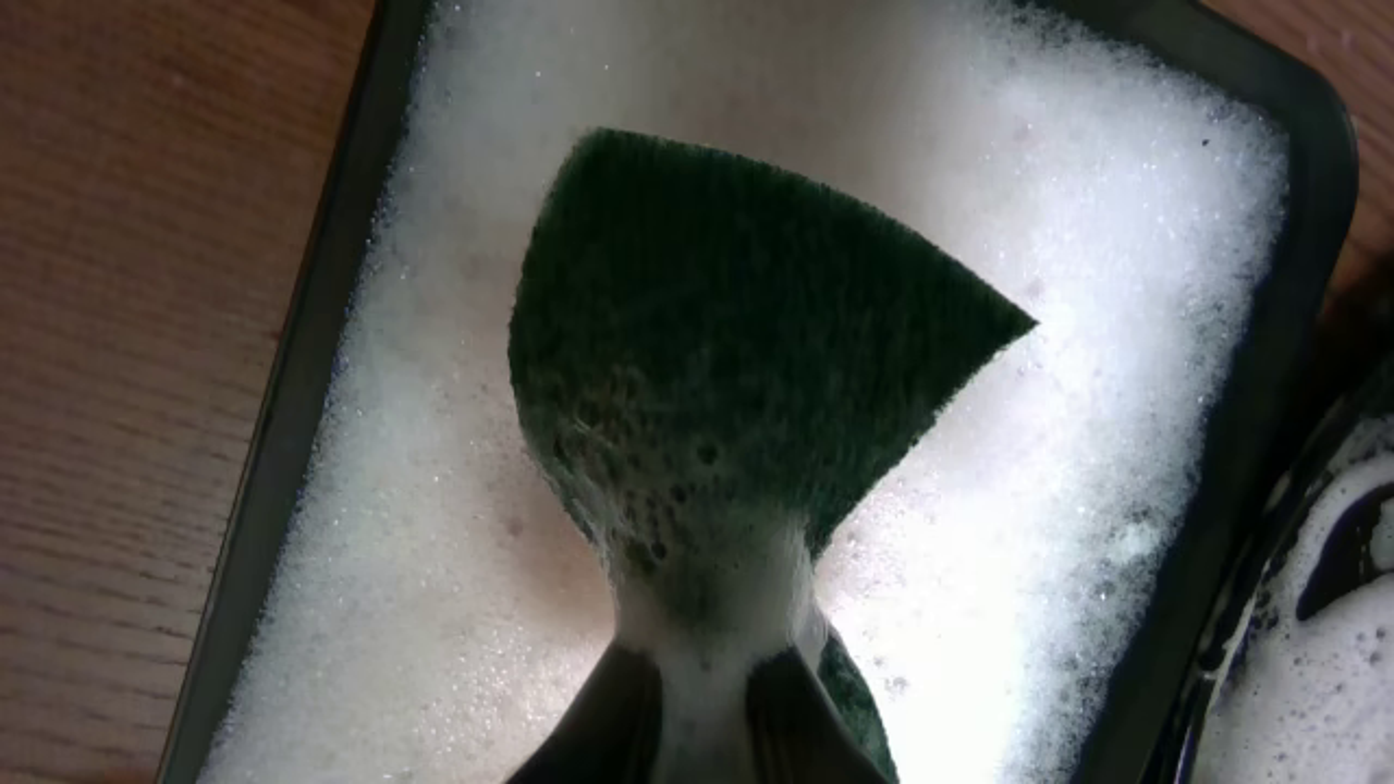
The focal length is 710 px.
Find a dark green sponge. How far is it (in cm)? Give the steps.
Pixel: (752, 329)
Opposite edges: (685, 501), (823, 186)
Apparent size = √((823 - 685)² + (501 - 186)²) = 344 px
Actual size ≈ 3.8 cm
Distance = focal length · actual size / apparent size = 710 · 3.8 / 344 = 7.8 cm
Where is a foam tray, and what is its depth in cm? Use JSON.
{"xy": [1135, 748], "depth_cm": 16.1}
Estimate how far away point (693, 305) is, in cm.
7.5
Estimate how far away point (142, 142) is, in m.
0.129
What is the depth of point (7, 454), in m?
0.131
